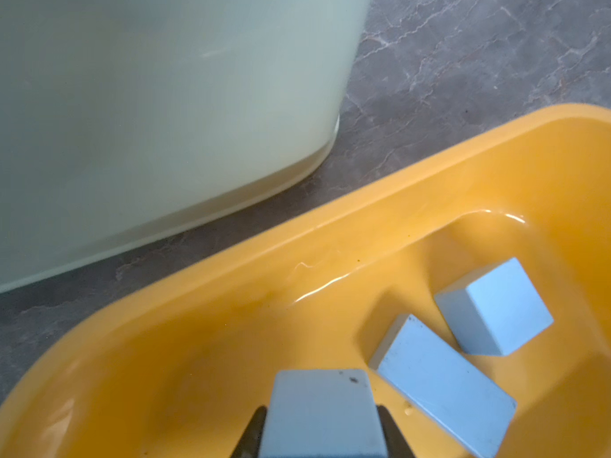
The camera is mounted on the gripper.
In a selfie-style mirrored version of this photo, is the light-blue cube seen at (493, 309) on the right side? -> No.
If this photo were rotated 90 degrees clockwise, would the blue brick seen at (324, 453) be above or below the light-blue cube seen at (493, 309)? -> Above.
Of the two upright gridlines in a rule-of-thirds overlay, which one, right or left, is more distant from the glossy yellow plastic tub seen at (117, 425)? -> Right.
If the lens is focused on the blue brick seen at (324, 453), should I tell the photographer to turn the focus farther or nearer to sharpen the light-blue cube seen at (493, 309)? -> Farther.
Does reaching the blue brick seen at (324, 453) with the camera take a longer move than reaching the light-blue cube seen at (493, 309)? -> No.
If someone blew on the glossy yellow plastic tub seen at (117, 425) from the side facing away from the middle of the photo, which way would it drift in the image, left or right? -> Right.
